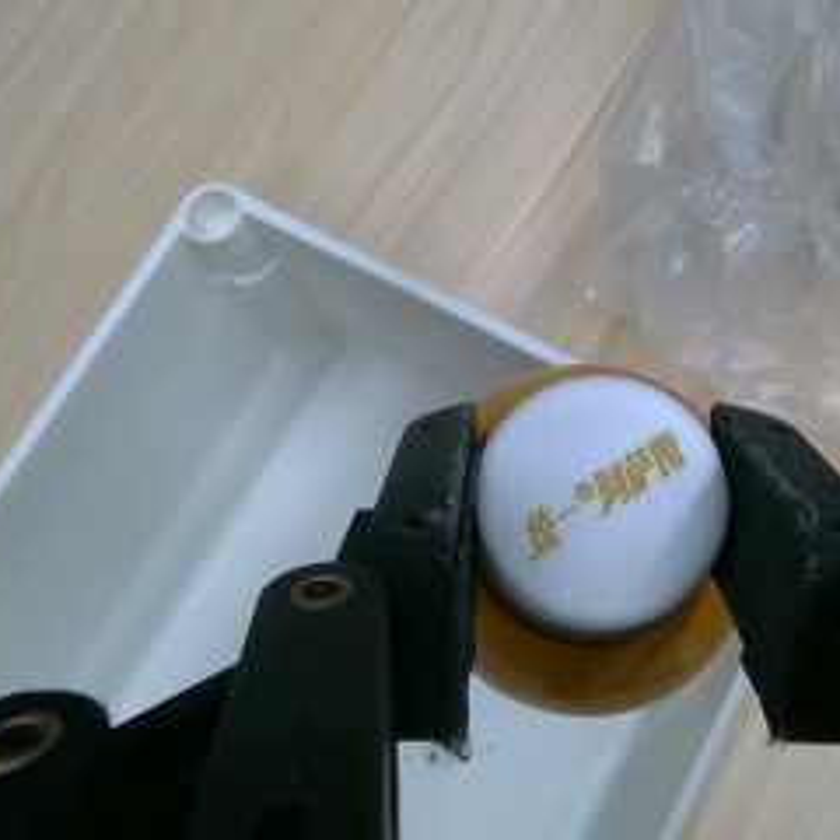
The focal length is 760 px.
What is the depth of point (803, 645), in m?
0.08
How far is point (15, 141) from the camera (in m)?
0.33
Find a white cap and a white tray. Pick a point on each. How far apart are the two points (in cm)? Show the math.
White cap: pixel (603, 498), depth ~ 9.1 cm
White tray: pixel (190, 470), depth ~ 27.3 cm
Offset across the image ~ 13.1 cm
Depth offset = 27.3 - 9.1 = 18.2 cm
Distance = sqrt(offset across the image**2 + depth offset**2) = sqrt(13.1**2 + 18.2**2) = 22.4 cm
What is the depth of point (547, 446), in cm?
9.4
